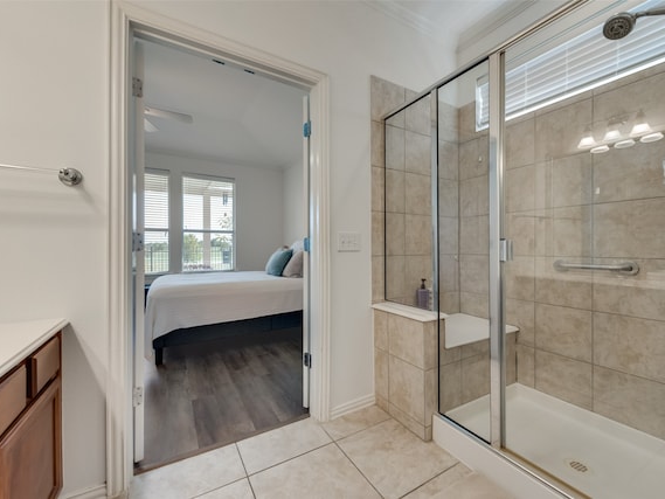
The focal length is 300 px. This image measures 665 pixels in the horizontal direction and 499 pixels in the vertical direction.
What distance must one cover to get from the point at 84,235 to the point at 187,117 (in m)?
2.30

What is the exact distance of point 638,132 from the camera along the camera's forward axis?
1532 mm

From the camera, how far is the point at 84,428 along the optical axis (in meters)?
1.28

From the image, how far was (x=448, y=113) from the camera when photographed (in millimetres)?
1897

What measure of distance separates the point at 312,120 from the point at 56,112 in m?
1.17

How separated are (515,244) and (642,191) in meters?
0.66

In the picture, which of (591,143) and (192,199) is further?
(192,199)

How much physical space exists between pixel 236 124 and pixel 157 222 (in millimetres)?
2135

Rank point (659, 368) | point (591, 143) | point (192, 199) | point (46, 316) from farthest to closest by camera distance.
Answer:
point (192, 199)
point (591, 143)
point (659, 368)
point (46, 316)

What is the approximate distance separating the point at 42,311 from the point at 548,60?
9.79 feet

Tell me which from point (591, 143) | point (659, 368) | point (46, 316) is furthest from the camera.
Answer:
point (591, 143)

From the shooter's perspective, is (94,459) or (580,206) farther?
(580,206)

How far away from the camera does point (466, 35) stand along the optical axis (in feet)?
7.69

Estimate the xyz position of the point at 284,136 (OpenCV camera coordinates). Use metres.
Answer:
(-0.65, -1.59, 4.20)

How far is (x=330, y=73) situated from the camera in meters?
1.84

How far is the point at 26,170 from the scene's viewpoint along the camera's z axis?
1.15 metres

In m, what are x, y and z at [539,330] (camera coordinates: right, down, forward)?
(1.39, 0.54, 1.92)

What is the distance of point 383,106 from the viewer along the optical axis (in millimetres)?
2044

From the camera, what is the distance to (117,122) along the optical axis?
1.30m

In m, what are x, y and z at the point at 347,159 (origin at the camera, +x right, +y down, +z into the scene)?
(0.10, -0.57, 1.89)

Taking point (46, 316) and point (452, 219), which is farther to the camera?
point (452, 219)

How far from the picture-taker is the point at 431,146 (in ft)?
6.23

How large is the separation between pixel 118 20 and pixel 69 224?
89 centimetres
